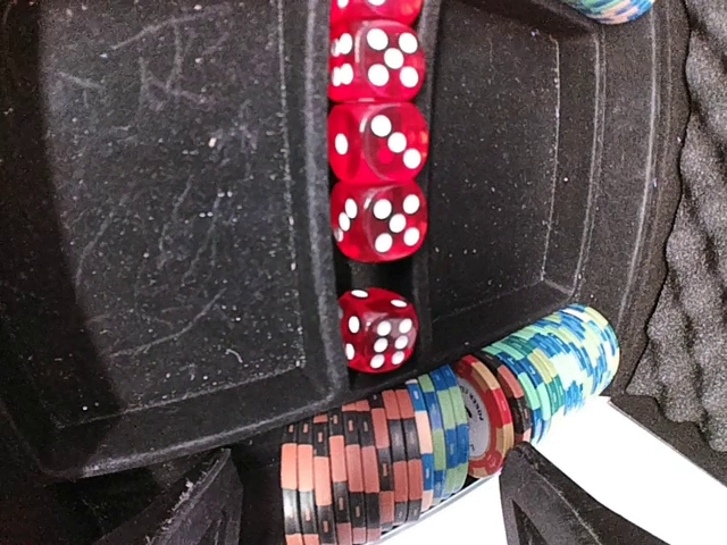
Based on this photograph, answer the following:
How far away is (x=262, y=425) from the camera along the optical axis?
7.8 centimetres

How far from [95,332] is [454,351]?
0.09m

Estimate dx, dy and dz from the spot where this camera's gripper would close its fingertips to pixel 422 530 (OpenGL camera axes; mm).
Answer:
(17, -33, -13)

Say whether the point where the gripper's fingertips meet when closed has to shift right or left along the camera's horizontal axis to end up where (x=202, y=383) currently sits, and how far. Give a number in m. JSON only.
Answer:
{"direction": "left", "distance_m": 0.039}

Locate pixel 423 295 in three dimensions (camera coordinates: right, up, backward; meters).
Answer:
(0.014, -0.006, -0.093)

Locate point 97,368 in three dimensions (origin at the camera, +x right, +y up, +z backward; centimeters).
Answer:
(-5.8, -2.1, -6.8)

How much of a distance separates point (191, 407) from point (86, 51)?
0.08m

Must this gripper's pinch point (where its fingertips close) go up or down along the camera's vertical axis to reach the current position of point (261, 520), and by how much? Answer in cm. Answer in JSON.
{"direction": "down", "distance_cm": 1.7}

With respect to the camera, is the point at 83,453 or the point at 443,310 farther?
the point at 443,310

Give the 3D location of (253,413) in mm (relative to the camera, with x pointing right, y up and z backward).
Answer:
(-25, -32, -80)

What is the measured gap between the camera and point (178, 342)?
7.7 centimetres

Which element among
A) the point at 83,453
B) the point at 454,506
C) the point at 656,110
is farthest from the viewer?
the point at 454,506

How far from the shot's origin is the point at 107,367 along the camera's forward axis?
6.9cm

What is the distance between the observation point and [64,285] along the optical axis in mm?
60

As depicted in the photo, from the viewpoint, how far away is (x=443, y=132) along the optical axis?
0.311ft

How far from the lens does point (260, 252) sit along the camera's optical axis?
8.0 centimetres

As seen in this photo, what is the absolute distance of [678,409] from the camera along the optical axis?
0.12 metres

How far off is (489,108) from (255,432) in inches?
4.06

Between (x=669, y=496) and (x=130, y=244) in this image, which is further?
(x=669, y=496)

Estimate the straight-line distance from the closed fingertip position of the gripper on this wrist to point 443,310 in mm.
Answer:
51

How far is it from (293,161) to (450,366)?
0.07m

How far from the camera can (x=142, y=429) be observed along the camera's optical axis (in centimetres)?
7.1

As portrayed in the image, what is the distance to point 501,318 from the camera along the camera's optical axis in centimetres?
11.6

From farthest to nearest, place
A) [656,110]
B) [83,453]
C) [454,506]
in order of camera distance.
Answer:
[454,506], [656,110], [83,453]

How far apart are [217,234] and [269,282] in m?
0.02

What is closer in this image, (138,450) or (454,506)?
(138,450)
